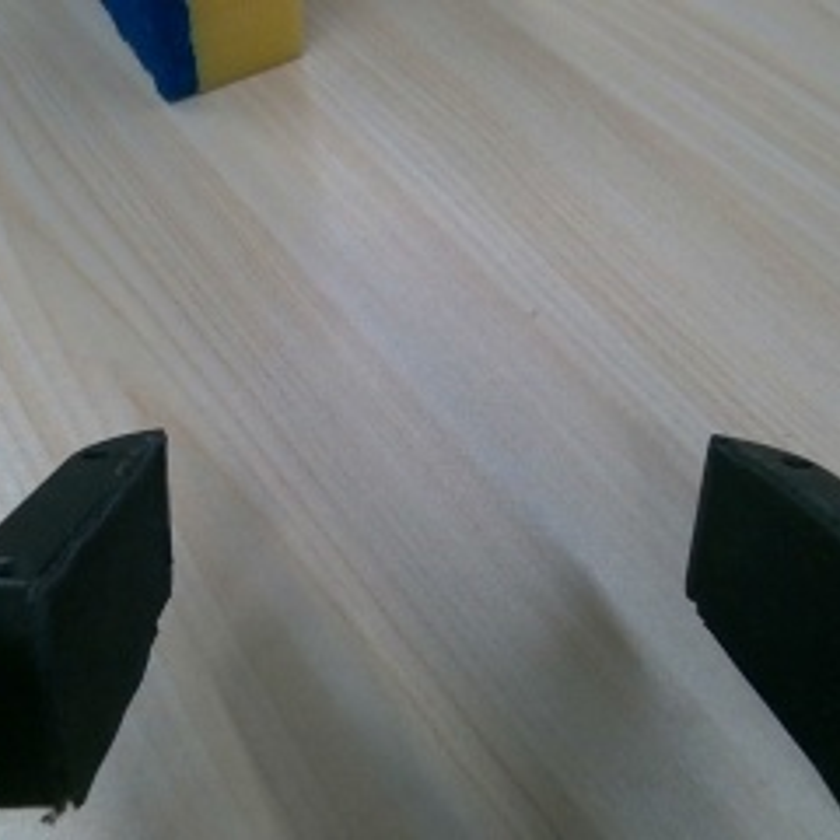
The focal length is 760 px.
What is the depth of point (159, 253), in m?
0.15
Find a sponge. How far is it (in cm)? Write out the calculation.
Position in the image: (204, 43)
Edges: (134, 50), (299, 50)
Apparent size = 299 - 134 = 165 px
Actual size ≈ 3.5 cm
Depth = focal length · actual size / apparent size = 760 · 3.5 / 165 = 16.1 cm
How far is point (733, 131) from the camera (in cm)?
16.4
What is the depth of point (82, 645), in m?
0.07
